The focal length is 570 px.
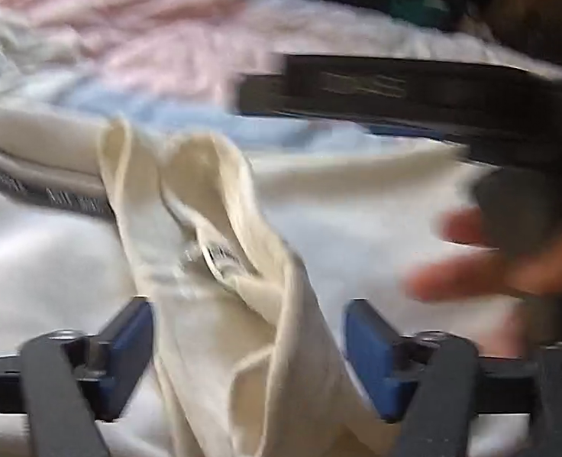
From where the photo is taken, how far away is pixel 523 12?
5.625ft

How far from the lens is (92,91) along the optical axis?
1.418ft

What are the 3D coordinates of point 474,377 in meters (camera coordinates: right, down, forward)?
(0.032, 0.025, 0.090)

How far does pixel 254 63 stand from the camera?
1.875ft

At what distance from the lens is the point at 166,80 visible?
1.600 feet

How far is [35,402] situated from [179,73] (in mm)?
463

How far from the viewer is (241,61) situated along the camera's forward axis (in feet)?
1.869

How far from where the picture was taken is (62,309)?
21.7 cm

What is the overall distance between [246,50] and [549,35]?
3.746ft

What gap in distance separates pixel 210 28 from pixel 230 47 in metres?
0.052

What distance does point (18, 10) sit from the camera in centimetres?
50.0

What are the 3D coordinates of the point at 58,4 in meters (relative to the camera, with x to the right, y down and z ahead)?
(-0.235, -0.234, 0.541)

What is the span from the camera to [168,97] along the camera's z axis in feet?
1.524

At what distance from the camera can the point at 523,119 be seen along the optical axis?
183 millimetres

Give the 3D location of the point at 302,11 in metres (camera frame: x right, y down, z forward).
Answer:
(0.032, -0.303, 0.763)
